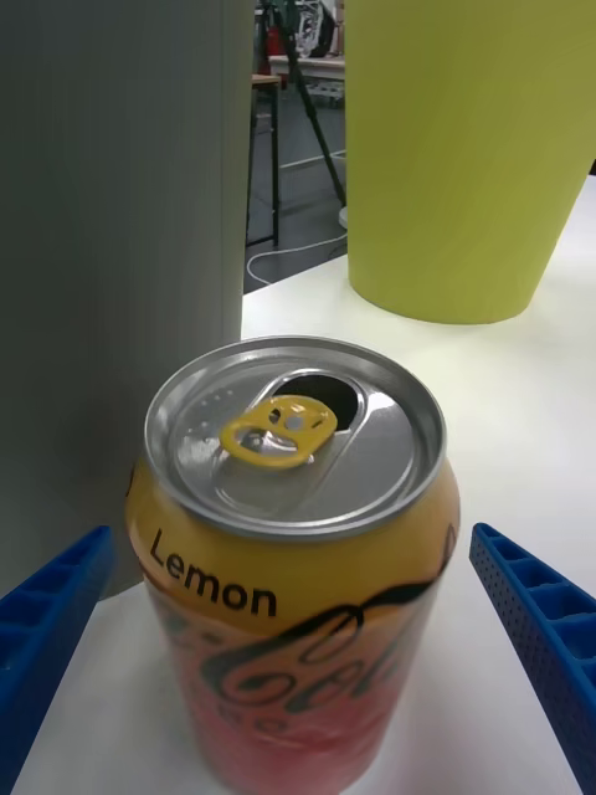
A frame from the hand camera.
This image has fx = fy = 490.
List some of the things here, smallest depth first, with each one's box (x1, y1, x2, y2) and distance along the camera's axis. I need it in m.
- yellow red soda can: [127, 338, 459, 795], 0.075 m
- yellow-green bucket: [346, 0, 596, 323], 0.278 m

